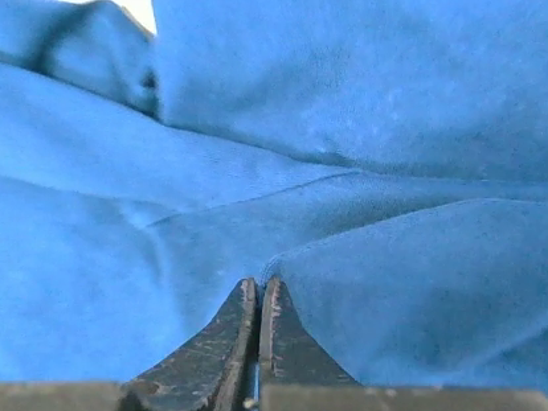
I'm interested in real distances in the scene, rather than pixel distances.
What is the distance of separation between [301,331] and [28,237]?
0.151 meters

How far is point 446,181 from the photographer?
0.584 feet

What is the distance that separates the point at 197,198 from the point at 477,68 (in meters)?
0.106

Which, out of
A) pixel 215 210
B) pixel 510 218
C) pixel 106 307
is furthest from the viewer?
pixel 106 307

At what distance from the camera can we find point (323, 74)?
18.3cm

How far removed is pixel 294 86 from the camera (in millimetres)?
183

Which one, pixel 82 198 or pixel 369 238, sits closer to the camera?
pixel 369 238

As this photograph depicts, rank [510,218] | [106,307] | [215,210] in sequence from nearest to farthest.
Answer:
[510,218] < [215,210] < [106,307]

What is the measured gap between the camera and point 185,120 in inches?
7.26

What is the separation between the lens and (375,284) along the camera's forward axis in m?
0.170

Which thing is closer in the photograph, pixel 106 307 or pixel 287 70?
pixel 287 70

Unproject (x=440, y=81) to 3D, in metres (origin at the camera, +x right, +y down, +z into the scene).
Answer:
(0.057, -0.043, 0.180)

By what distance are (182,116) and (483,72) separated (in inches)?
4.12

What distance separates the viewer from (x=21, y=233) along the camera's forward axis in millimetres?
212

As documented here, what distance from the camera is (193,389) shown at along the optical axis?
0.075 m

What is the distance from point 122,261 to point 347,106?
4.12 inches

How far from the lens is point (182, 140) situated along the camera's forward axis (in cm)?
18.3

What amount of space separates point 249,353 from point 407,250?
88 millimetres

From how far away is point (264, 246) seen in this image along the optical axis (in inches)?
7.27

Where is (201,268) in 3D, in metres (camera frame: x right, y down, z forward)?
(-0.027, 0.024, 0.193)

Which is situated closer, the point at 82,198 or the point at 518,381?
the point at 518,381

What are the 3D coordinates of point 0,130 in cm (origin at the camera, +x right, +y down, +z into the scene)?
(-9.4, -2.6, 18.0)

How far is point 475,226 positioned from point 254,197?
0.075 metres
